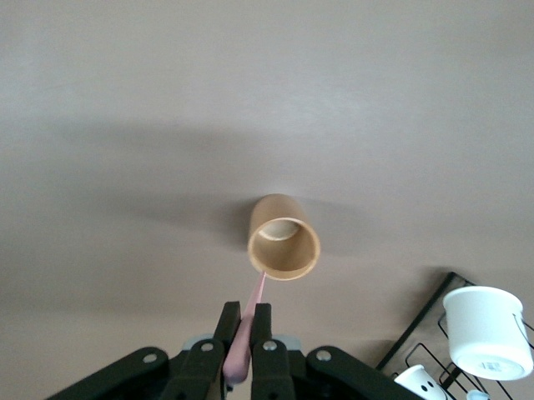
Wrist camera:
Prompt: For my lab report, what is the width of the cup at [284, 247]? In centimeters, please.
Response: Just about 8.0 cm.

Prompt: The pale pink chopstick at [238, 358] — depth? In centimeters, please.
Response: Roughly 11.6 cm from the viewpoint.

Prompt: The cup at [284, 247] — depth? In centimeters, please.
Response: The depth is 45.8 cm.

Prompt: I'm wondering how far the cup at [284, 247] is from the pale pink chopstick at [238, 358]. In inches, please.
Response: Just about 13.5 in.

